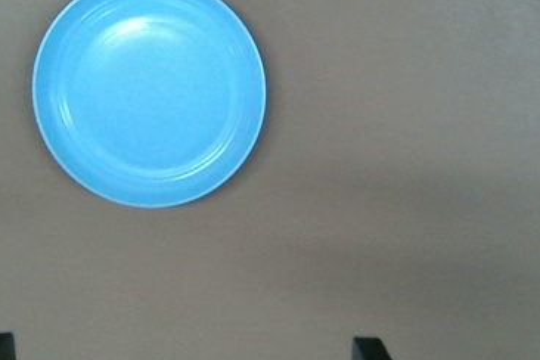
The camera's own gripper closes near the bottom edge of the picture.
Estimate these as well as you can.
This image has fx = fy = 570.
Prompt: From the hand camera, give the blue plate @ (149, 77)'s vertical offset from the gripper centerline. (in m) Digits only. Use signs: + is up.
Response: 0.077

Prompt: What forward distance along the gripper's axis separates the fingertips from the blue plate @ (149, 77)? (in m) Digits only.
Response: 0.347

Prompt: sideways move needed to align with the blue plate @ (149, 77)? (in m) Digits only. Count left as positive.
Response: 0.053

